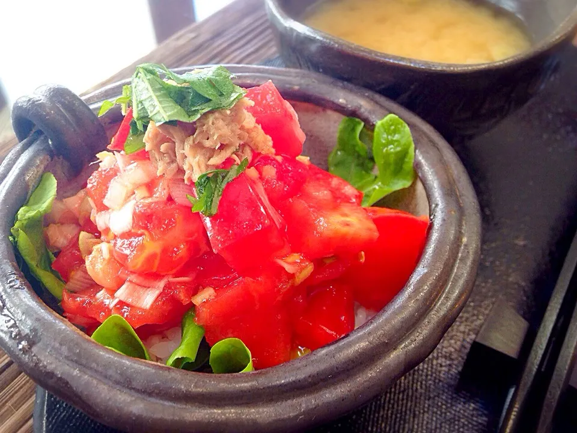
Q: In this image, is the bowl handle at [59, 124] narrower than 0.08 m?
Options: No | Yes
A: Yes
Q: camera to the chopped onion at [137, 294] distance pls
Options: 0.331 m | 0.221 m
A: 0.221 m
Q: Can u tell how long the diced tomato at [132, 314] is
Options: 0.146 m | 0.075 m | 0.020 m | 0.039 m
A: 0.039 m
Q: What does the shredded tuna at [207, 142] measure lengthwise?
Options: 0.036 m | 0.014 m | 0.023 m | 0.056 m
A: 0.036 m
